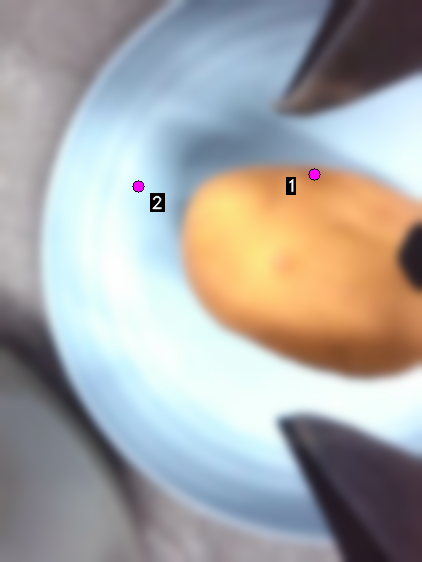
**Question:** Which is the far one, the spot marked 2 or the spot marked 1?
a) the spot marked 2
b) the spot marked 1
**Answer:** a

